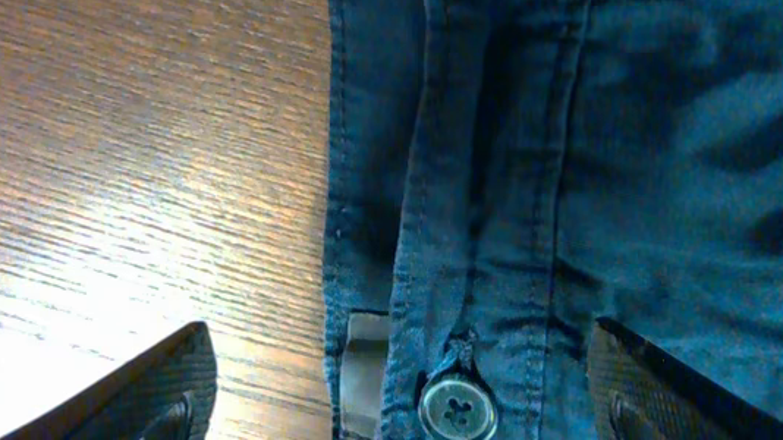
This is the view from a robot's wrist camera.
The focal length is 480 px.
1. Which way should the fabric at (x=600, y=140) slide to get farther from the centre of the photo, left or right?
Right
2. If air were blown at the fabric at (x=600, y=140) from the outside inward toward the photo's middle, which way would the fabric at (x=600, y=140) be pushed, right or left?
Left
